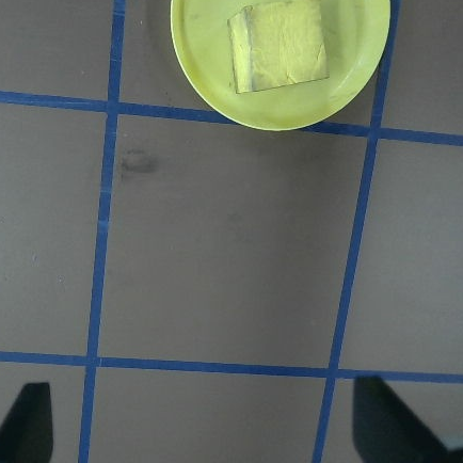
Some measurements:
How much distance separates the camera from the rough yellow block?
[A] 0.542 m
[B] 0.365 m
[B] 0.365 m
Do you know how wide the rough yellow block is?
[A] 0.130 m
[B] 0.069 m
[C] 0.037 m
[B] 0.069 m
